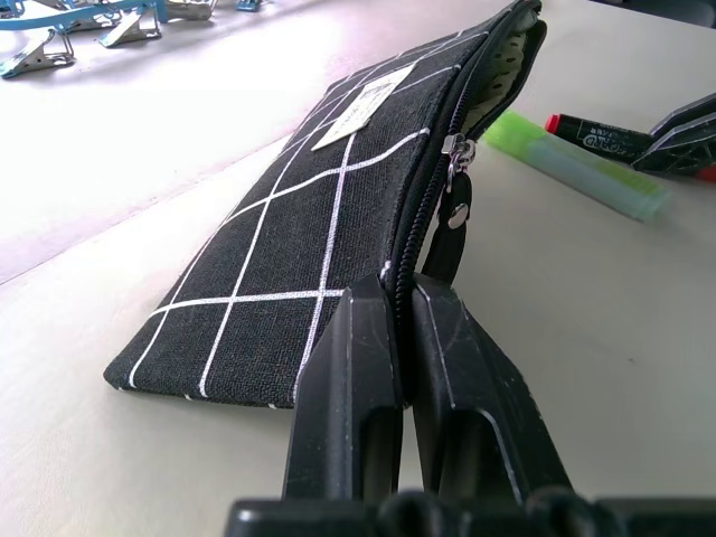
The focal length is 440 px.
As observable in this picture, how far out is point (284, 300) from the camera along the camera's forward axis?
0.440ft

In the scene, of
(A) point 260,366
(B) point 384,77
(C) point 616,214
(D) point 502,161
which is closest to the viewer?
(A) point 260,366

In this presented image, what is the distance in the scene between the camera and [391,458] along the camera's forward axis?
0.213ft

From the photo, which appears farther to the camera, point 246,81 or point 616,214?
point 246,81

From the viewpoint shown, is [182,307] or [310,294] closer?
[310,294]

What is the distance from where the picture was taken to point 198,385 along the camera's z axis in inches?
5.52

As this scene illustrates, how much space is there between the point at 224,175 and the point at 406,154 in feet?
0.532

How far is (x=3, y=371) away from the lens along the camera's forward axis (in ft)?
0.526

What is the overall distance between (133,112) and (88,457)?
238 mm

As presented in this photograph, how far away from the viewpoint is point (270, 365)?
0.405 feet

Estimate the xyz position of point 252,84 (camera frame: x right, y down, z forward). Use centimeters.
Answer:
(-8.2, -14.2, 33.8)

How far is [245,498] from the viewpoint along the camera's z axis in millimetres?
135

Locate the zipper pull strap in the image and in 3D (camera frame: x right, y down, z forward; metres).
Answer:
(449,241), at (0.025, -0.008, 0.121)

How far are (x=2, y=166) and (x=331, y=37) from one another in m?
0.289

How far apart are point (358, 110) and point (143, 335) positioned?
4.87 inches

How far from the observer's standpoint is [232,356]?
5.35 inches

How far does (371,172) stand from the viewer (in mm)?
137

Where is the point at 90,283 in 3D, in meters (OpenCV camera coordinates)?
(-0.119, 0.006, 0.193)
